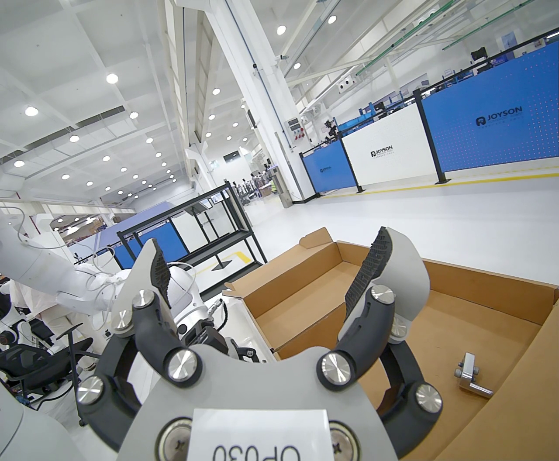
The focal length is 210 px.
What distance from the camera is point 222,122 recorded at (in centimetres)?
557.2

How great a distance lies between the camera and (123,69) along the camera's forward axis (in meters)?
3.40

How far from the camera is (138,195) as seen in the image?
5.77 meters

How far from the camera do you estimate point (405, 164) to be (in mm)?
3030

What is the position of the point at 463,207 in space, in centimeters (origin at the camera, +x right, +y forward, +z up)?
(180.3, 185.7, 19.2)

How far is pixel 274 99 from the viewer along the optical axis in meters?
3.49

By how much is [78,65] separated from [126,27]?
35.55 inches

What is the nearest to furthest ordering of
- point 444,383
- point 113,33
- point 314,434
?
point 314,434
point 444,383
point 113,33

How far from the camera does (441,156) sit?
2.63 meters

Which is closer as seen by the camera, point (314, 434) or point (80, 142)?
point (314, 434)

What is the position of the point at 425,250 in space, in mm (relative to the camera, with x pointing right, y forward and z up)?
(1201, 1577, -179)

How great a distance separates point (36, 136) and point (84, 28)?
217.4cm

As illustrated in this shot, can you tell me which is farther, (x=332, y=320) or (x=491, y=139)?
(x=491, y=139)

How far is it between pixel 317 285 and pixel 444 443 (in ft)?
1.24

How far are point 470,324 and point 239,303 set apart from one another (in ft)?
1.33

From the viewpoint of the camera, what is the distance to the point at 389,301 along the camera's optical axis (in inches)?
3.05

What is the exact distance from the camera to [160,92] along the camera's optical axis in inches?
169.53

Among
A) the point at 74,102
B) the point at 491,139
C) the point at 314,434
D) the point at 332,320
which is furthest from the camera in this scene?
the point at 74,102

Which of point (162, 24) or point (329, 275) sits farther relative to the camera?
point (162, 24)

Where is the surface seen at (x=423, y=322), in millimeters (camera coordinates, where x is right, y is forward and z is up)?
(253, 334, -155)

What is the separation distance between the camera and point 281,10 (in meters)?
3.66

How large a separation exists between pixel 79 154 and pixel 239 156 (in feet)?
11.38

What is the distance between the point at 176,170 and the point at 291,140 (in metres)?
3.84
